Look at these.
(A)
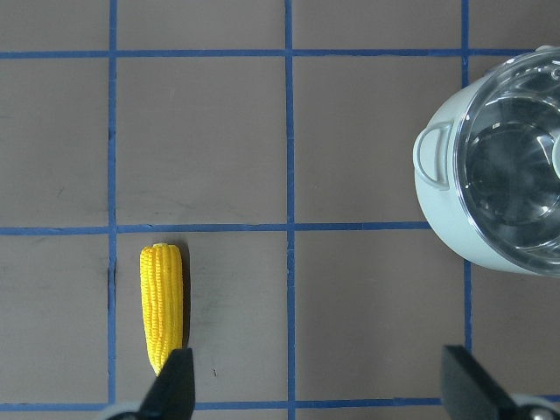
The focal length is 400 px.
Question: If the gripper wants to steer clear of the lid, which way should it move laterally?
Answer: Left

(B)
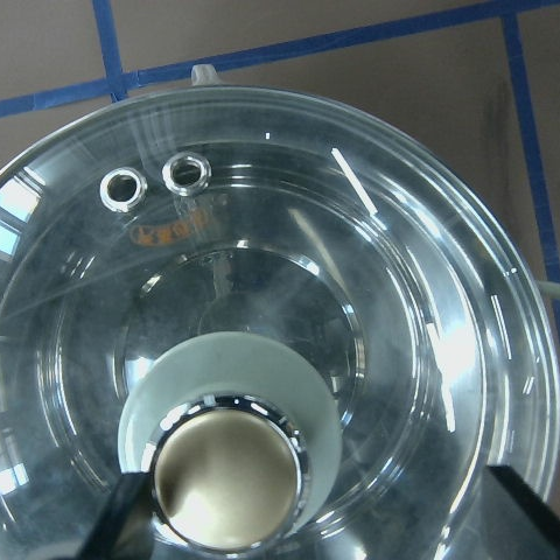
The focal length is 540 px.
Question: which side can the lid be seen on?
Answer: Left

